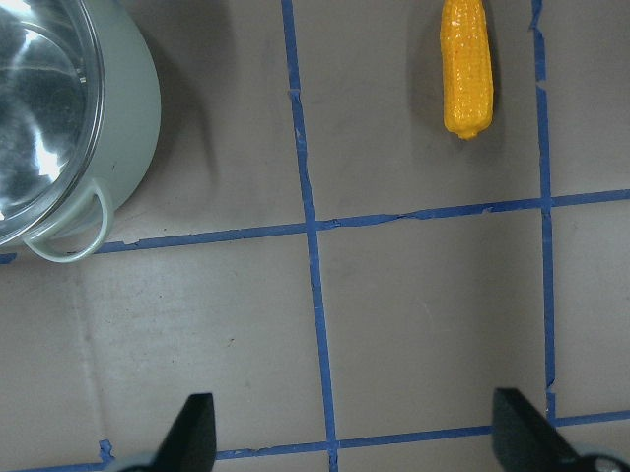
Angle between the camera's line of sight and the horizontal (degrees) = 82
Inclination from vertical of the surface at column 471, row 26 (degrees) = 83
